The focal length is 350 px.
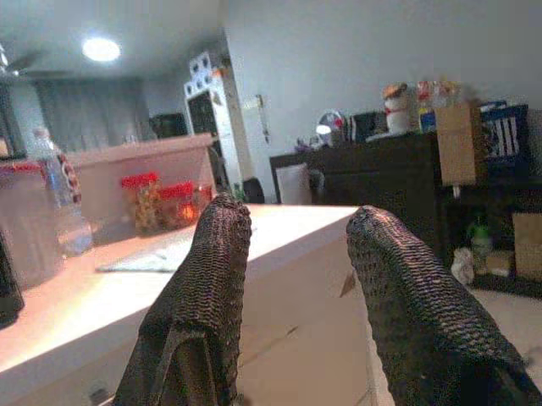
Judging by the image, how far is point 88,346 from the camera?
41.2 cm

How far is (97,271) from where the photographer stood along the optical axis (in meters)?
0.67

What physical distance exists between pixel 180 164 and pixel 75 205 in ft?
0.95

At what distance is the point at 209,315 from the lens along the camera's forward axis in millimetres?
61

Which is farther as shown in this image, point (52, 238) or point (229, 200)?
point (52, 238)

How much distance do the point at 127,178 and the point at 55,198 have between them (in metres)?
0.17

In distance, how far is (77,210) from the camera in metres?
0.85

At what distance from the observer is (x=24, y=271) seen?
0.63 metres

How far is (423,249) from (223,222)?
0.145 feet

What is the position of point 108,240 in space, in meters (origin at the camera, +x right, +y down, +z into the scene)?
(-0.418, 0.098, 0.875)

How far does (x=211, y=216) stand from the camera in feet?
0.27

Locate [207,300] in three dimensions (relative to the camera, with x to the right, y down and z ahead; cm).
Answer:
(-1.2, 1.8, 6.2)

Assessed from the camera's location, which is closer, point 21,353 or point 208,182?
point 21,353

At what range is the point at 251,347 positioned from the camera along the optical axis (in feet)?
1.83

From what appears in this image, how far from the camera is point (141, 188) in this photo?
2.888 feet

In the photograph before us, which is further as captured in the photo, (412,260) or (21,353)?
(21,353)

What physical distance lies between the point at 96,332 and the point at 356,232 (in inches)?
16.97
